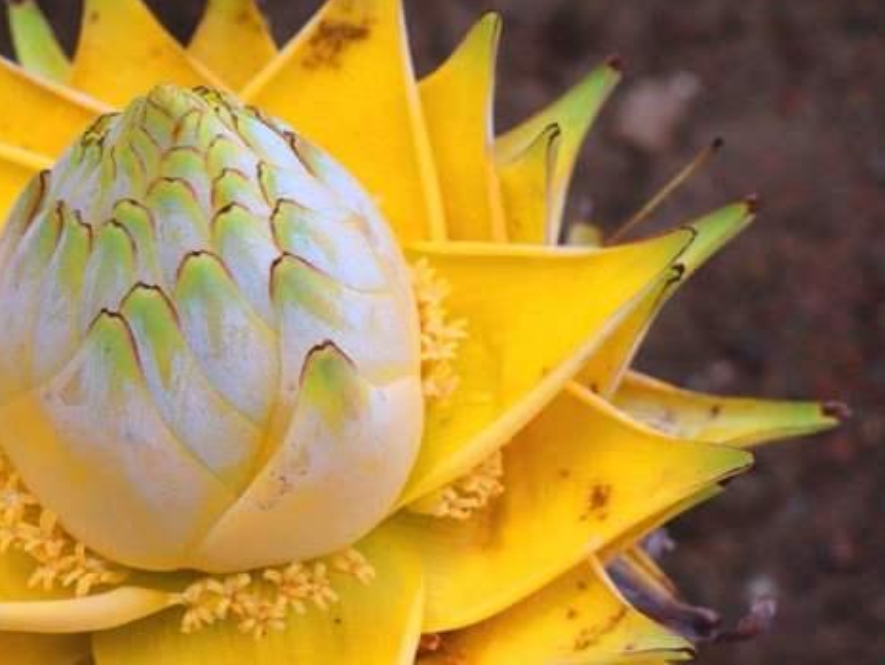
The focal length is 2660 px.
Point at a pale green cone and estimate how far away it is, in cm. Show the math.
Pixel: (202, 342)
Endpoints: (107, 117), (290, 559)
Span in the image = sqrt((290 - 107)^2 + (559 - 117)^2) = 478 px
Real span: about 8.0 cm
Depth = focal length * real span / span in the image = 2660 * 8.0 / 478 = 44.5 cm
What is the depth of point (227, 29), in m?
0.558
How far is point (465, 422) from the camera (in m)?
0.480
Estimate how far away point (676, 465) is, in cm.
46.7
